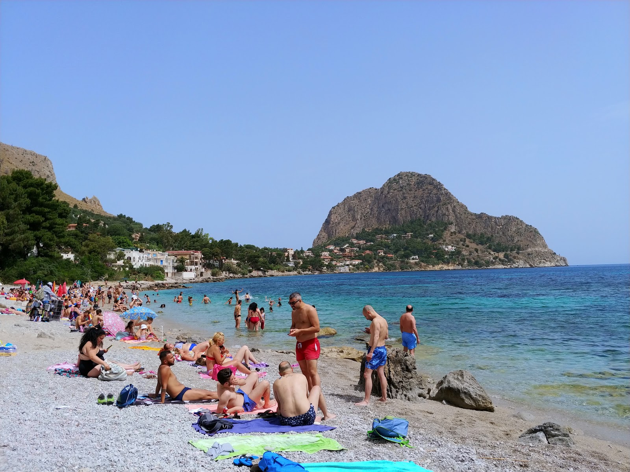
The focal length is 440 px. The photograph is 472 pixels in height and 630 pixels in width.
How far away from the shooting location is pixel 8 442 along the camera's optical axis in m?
4.68

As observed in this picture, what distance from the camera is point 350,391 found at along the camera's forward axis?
898 cm

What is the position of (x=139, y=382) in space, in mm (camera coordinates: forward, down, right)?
(8531, 2847, -3414)

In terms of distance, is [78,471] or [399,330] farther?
[399,330]

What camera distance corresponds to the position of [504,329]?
19.9m

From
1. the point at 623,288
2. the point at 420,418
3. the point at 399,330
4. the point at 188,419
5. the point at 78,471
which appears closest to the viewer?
the point at 78,471

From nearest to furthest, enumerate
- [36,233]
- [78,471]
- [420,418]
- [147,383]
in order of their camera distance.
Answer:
[78,471], [420,418], [147,383], [36,233]

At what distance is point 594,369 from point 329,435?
31.4ft

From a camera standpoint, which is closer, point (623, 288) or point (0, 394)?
point (0, 394)

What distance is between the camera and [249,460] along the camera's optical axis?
14.5ft

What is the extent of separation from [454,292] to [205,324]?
111 feet

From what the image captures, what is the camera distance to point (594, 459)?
571 cm

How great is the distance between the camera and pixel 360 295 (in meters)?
47.1

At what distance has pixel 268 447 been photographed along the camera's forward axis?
193 inches

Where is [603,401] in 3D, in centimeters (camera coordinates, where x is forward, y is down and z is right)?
(886, 335, 584)

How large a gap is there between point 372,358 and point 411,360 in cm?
177

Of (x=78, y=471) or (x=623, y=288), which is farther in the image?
(x=623, y=288)

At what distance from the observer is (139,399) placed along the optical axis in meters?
6.76

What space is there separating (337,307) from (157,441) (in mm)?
29631

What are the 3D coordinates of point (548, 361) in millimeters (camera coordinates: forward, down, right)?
(12703, 3634, 6772)

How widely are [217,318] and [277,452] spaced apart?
2221cm

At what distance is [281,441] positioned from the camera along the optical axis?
508 centimetres

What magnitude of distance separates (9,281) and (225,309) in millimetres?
21249
